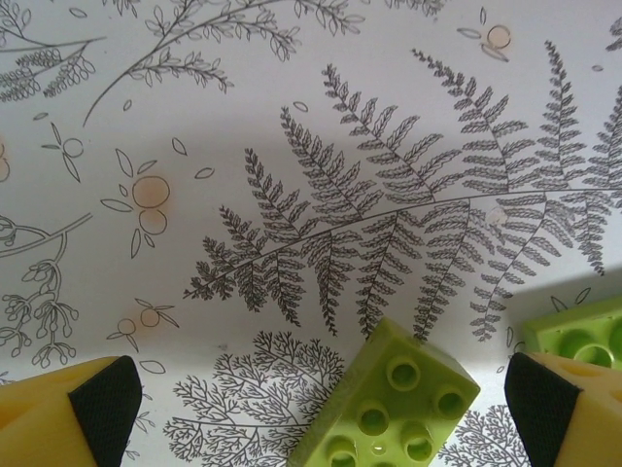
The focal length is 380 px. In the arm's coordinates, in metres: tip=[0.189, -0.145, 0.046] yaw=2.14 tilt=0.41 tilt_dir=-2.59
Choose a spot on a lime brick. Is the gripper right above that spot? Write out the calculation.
Lime brick: at (389, 399)
Going straight down, the gripper lands at: (319, 329)
Gap right in the image ~ 0.021 m
Gap up in the image ~ -0.018 m
Image right, in the arm's axes = (cos(yaw), sin(yaw)) = (cos(2.14), sin(2.14)) = (-0.539, 0.842)
Image up, in the arm's axes = (-sin(yaw), cos(yaw)) = (-0.842, -0.539)
Move = gap right * image right + gap up * image up = 0.021 * (-0.539, 0.842) + (-0.018) * (-0.842, -0.539) = (0.004, 0.027) m
Goal = tip + move = (0.189, -0.145) + (0.004, 0.027) = (0.193, -0.118) m
Distance to move = sqrt(0.004**2 + 0.027**2) = 0.027 m
Lined up (within 0.02 m)? 0.027 >= 0.02, so no
